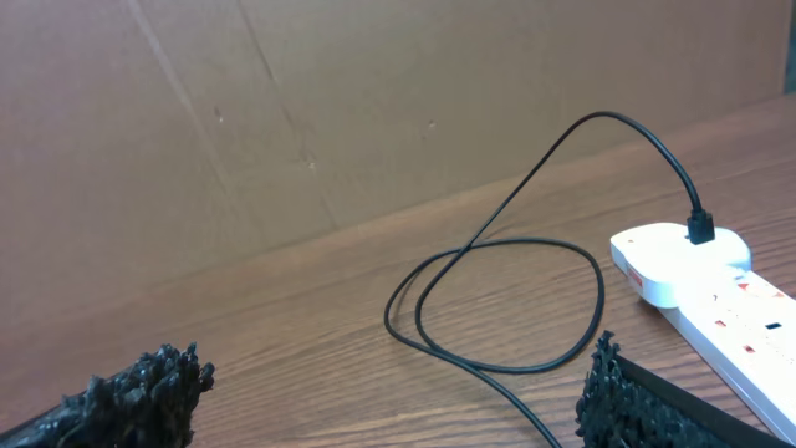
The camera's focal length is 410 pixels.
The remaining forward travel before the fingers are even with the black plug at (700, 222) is 0.174 meters.
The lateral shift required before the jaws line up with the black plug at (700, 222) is 0.204 meters right.
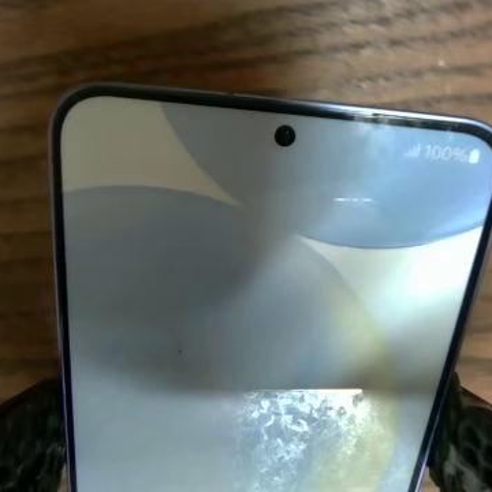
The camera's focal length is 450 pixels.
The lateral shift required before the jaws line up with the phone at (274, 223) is 0.004 meters right.
